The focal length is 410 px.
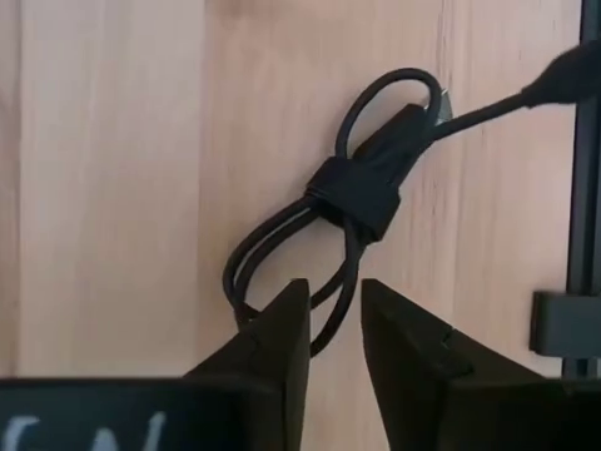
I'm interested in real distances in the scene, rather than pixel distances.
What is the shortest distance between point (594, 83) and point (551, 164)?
0.068 meters

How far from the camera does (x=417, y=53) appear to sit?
0.146 m

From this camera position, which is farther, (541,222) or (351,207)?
(541,222)

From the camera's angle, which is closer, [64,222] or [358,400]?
[64,222]

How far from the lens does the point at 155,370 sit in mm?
121

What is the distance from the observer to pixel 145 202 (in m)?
0.118

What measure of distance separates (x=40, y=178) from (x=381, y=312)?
96mm

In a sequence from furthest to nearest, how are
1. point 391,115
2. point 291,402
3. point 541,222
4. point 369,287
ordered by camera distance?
point 541,222 > point 391,115 > point 369,287 > point 291,402

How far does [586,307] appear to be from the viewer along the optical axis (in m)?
0.168

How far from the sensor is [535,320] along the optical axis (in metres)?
0.164

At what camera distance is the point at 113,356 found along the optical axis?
11.8 cm

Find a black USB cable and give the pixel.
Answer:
(361, 188)

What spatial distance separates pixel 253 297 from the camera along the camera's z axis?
0.424ft

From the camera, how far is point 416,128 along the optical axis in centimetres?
13.4

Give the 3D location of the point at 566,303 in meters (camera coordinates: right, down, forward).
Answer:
(0.108, 0.032, 0.163)

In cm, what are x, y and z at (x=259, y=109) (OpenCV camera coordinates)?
(-1.3, -3.6, 12.7)

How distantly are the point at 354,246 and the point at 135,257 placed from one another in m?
0.065

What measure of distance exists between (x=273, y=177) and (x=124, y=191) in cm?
4.4
